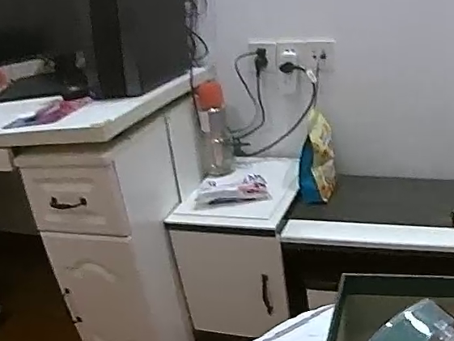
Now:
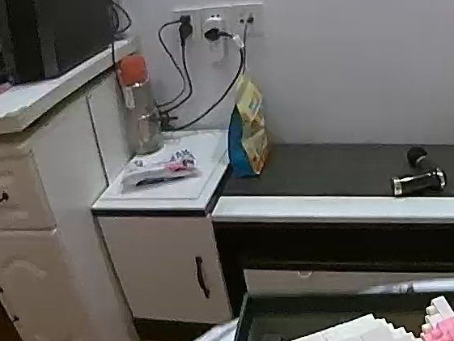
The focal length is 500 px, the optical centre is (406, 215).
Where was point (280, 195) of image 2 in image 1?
[346, 221]
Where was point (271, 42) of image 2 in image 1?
[341, 78]
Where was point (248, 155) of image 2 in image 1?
[317, 183]
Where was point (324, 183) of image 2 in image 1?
[388, 213]
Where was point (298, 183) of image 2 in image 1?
[363, 211]
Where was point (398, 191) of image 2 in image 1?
out of view
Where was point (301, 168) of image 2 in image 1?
[366, 198]
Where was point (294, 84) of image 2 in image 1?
[362, 119]
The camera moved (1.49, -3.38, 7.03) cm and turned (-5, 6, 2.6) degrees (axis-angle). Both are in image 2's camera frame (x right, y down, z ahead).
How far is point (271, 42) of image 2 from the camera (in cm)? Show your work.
Match in image 1: (341, 78)
Lens distortion: too large to triangulate
Depth by eye ~ 120.6 cm
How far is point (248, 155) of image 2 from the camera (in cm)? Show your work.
Match in image 1: (317, 183)
Lens distortion: too large to triangulate
Depth by eye ~ 115.8 cm
